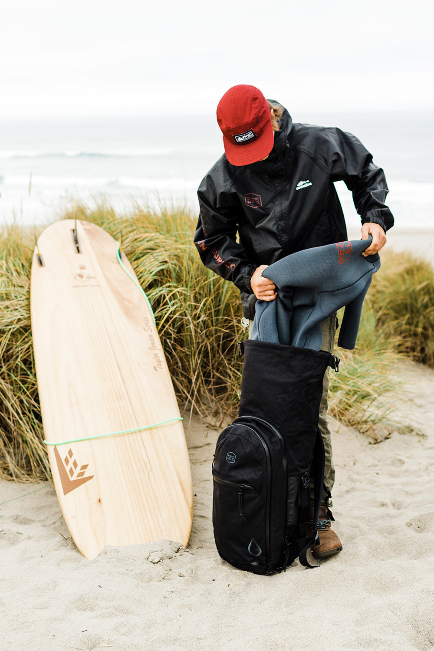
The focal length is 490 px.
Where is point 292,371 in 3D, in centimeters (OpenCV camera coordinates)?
(29, 17, 185)

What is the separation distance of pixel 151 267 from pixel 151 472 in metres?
1.38

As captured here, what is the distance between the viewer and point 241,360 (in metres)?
3.10

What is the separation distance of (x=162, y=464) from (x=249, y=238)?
114 cm

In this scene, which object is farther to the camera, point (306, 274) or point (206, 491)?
point (206, 491)

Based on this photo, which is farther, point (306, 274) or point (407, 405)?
point (407, 405)

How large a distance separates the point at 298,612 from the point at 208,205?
5.25 feet

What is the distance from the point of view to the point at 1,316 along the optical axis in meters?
2.86

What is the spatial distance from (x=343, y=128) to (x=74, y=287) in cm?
3253

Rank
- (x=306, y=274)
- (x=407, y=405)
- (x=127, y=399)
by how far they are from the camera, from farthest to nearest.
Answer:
1. (x=407, y=405)
2. (x=127, y=399)
3. (x=306, y=274)

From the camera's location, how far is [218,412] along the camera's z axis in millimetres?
3105

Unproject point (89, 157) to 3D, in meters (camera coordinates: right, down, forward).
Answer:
(-6.46, -8.48, 24.70)

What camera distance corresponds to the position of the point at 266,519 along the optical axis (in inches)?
72.8

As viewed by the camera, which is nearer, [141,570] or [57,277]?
[141,570]

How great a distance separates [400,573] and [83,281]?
2.25 metres

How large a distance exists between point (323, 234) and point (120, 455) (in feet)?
4.51

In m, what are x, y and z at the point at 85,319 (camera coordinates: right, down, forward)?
(-0.75, -0.03, 2.79)

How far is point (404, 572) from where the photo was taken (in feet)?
5.74

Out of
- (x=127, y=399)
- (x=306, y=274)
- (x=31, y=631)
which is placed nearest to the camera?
(x=31, y=631)

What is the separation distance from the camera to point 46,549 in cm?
206

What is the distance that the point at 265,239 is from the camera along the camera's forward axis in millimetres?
2098

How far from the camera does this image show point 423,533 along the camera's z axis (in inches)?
82.7

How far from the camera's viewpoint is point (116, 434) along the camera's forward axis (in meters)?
2.36
